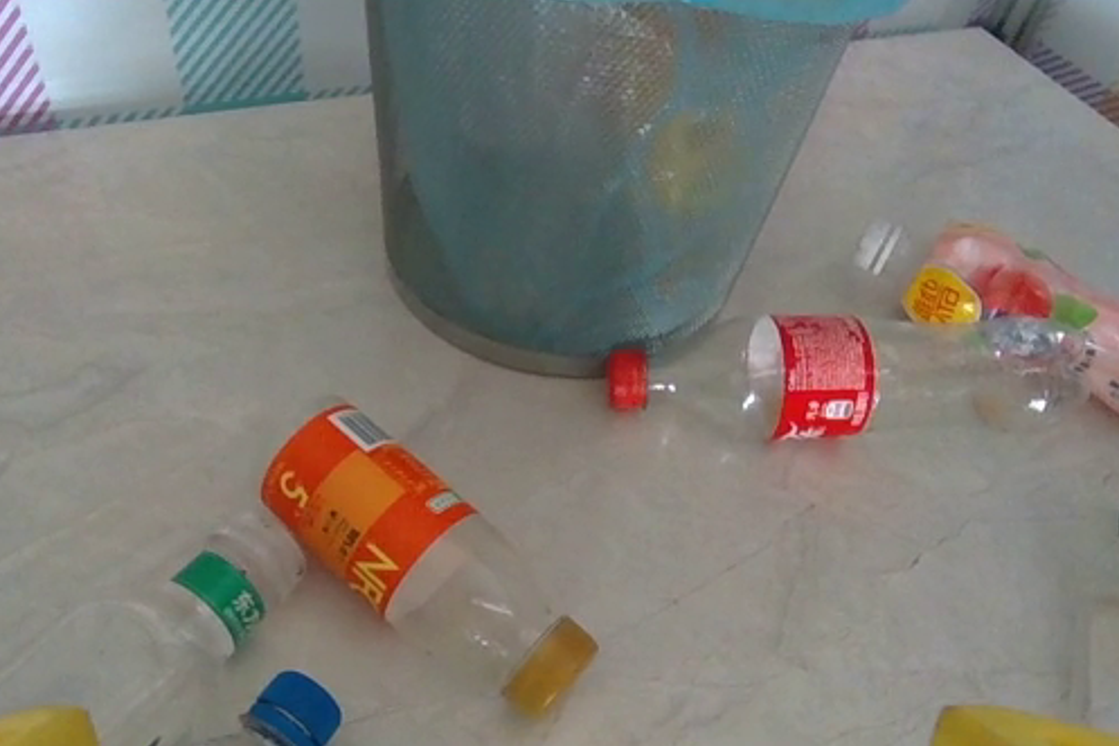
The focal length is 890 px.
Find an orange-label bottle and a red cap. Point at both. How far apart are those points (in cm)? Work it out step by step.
Orange-label bottle: at (352, 494), depth ≈ 35.2 cm
Red cap: at (627, 370), depth ≈ 45.4 cm
Difference across the image ≈ 13.5 cm
Depth difference = 45.4 - 35.2 = 10.2 cm
Total distance = √(difference across the image² + depth difference²) = √(13.5² + 10.2²) = 16.9 cm
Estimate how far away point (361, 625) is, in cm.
37.9
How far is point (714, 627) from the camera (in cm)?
39.4
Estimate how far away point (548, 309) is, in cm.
45.0
